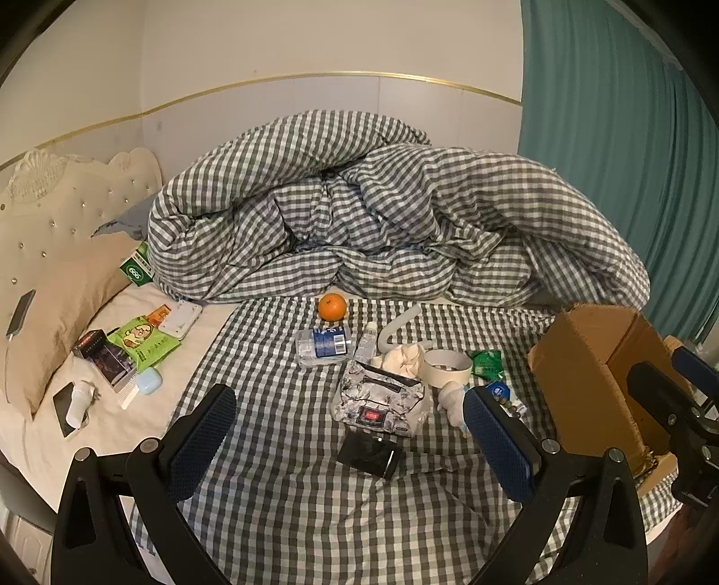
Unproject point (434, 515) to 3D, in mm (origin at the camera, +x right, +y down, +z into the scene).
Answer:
(96, 235, 239)

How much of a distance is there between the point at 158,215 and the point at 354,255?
390 millimetres

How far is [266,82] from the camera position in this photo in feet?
3.128

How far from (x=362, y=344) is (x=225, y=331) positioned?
0.257m

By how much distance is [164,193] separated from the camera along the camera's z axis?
1.198 ft

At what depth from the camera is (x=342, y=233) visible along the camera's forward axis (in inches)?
21.85

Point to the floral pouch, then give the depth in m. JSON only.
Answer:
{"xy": [380, 396], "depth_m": 0.363}

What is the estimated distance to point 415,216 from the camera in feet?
1.528

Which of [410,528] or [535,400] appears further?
[535,400]

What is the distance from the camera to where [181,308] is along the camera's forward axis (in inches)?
20.86

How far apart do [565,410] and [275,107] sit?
1.488m

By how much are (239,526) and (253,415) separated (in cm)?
16.9

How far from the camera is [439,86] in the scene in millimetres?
927

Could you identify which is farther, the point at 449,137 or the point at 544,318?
the point at 449,137

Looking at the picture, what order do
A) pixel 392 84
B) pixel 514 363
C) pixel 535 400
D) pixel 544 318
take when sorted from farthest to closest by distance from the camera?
pixel 392 84, pixel 544 318, pixel 514 363, pixel 535 400

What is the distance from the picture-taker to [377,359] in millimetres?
424

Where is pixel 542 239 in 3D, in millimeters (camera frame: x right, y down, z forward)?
(391, -140, 452)

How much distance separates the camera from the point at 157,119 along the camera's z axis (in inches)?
39.64
